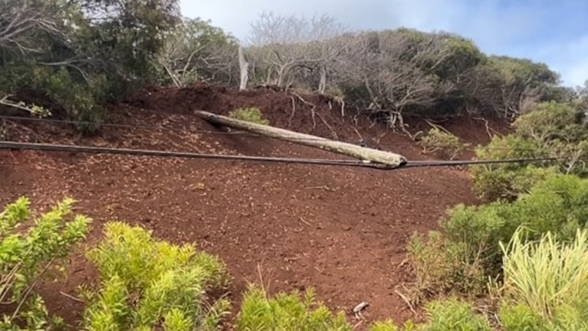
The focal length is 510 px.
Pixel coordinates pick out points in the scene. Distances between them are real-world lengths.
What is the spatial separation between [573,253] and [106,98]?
599cm

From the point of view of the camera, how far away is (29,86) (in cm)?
599

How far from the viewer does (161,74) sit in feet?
34.6

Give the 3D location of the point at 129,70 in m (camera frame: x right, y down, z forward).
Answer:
(-2.35, -1.35, 7.22)

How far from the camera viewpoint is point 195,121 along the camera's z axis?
8415 millimetres

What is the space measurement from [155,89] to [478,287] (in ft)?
22.7

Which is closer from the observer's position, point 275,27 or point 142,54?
point 142,54

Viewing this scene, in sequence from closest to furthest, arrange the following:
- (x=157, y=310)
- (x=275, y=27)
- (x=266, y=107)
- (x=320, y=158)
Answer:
(x=157, y=310)
(x=320, y=158)
(x=266, y=107)
(x=275, y=27)

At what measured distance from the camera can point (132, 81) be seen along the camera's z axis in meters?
7.44

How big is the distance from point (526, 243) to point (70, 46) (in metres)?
5.77

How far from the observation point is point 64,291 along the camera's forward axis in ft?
11.2

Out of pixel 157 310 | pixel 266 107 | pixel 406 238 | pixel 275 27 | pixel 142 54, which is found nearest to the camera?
pixel 157 310

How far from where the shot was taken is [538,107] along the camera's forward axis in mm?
9649

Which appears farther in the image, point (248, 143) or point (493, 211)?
point (248, 143)

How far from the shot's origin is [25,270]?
266 cm

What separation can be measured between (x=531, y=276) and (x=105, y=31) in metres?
5.83

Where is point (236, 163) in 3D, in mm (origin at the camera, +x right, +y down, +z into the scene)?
(-792, -22, 6992)

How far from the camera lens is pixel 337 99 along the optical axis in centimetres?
1236

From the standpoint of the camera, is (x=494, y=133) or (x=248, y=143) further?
(x=494, y=133)

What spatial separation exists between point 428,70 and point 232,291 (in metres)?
11.0

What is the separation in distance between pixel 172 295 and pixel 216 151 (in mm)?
4691

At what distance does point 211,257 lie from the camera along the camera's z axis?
13.4ft

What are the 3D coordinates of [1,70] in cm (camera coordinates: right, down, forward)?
(-322, -105, 559)
